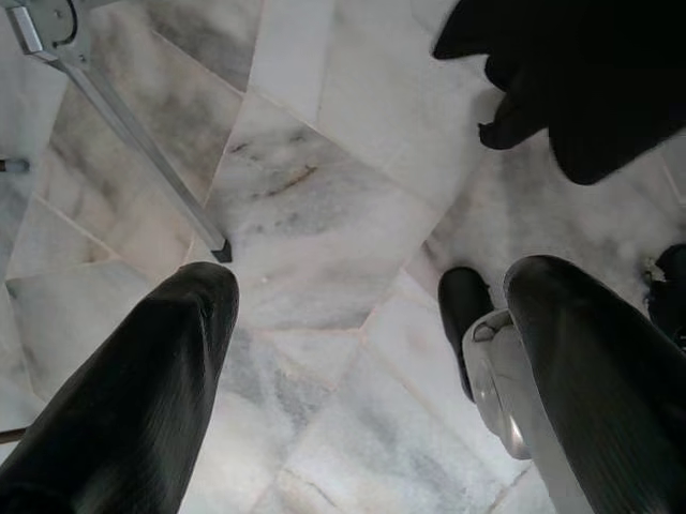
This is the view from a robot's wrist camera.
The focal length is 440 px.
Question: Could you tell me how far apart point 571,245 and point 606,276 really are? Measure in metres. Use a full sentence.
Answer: In the real scene, point 571,245 and point 606,276 are separated by 0.062 m, point to point.

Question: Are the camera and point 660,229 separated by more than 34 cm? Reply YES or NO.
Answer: YES

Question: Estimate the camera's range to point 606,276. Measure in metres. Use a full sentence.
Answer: From the lens, point 606,276 is about 0.591 m away.

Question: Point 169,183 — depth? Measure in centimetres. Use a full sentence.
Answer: The range from the camera to point 169,183 is 51.4 cm.

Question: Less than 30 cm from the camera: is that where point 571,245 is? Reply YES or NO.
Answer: NO

